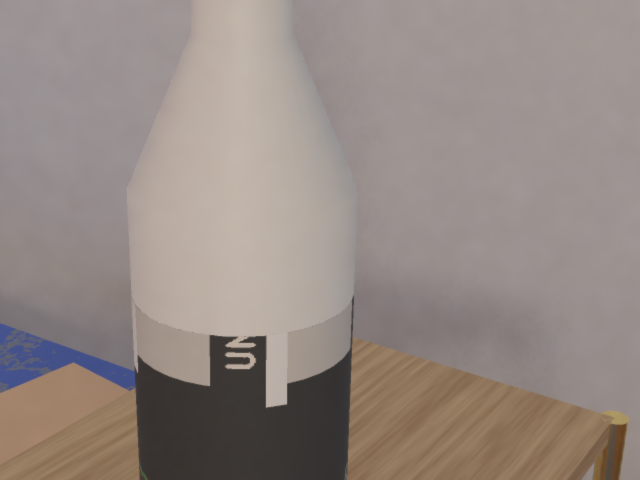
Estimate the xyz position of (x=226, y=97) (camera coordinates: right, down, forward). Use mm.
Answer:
(-28, -43, 303)

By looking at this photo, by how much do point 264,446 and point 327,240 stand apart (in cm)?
7.1

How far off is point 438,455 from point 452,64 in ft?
1.735

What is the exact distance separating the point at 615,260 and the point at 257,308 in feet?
2.277

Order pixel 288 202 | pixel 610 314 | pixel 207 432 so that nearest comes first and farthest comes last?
pixel 288 202 < pixel 207 432 < pixel 610 314

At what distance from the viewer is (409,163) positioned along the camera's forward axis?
1.029 meters

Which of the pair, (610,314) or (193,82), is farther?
(610,314)

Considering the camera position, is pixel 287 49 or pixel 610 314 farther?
pixel 610 314

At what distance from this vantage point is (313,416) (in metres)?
0.335

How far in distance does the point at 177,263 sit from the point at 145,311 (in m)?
0.026

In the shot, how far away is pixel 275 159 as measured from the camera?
0.305m

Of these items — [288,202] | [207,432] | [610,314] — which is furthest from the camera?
[610,314]

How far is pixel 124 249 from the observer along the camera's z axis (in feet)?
4.224

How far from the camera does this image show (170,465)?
339 mm

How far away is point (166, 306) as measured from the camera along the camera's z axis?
1.043ft

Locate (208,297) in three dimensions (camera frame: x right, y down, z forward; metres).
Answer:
(-0.034, 0.018, 0.310)

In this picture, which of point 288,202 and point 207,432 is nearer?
point 288,202

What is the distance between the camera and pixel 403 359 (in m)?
0.628

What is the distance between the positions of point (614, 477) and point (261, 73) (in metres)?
0.374

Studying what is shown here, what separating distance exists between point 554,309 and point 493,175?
0.143m

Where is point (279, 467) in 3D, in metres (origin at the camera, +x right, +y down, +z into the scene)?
(-0.013, 0.075, 0.334)

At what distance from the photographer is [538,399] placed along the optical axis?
1.919 feet

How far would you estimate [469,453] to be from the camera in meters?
0.530
